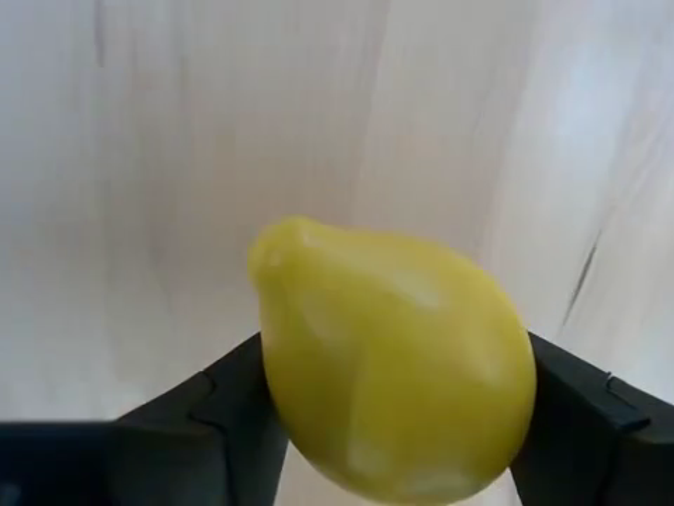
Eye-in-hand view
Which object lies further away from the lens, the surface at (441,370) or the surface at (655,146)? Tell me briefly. The surface at (655,146), by depth.
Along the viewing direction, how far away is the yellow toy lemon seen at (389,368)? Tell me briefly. 0.073 m, roughly.
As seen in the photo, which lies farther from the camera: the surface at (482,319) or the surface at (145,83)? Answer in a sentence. The surface at (145,83), it's more distant.
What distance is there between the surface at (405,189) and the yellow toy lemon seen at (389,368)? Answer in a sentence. They're about 0.078 m apart.
